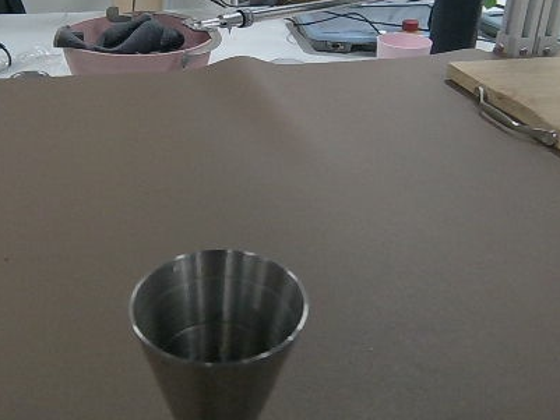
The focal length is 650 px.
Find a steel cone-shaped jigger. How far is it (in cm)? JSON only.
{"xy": [219, 317], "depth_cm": 19.5}
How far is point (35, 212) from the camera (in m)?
0.43
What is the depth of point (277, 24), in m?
1.28
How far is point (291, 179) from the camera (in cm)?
48.0
